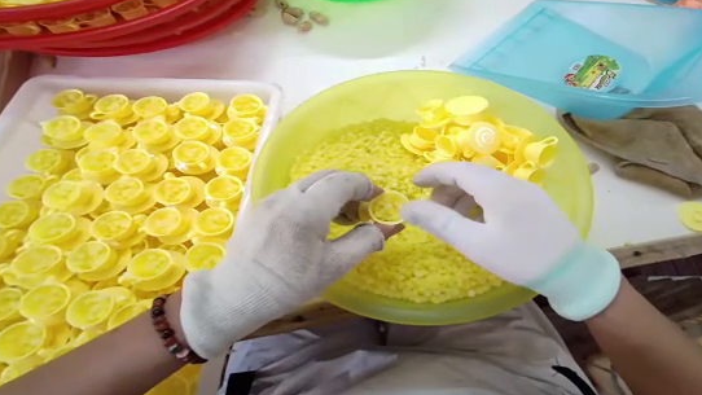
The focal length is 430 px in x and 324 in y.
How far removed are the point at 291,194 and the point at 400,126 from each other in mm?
212

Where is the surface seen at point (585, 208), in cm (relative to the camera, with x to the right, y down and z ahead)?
(19.5, 1.3, 34.3)

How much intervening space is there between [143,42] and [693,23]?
65.4 cm

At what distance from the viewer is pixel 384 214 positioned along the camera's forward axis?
313 mm

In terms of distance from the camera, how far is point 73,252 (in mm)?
385

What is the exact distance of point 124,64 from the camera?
51.6 cm

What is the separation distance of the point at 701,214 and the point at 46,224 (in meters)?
0.613

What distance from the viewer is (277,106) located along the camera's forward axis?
42.1 cm

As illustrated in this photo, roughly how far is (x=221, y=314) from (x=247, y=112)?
26.3 centimetres

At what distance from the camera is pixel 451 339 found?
471 millimetres

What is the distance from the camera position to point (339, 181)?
0.276 m

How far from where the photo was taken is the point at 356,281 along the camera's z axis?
357 millimetres

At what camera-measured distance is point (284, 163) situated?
1.272 ft

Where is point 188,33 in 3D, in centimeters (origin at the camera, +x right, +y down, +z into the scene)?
(-19.4, -25.8, 49.0)

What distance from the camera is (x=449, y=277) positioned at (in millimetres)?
354

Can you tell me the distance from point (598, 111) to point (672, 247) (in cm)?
19.9

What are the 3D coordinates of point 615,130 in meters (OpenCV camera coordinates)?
(0.295, -0.096, 0.434)

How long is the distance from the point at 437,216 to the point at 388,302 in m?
0.111
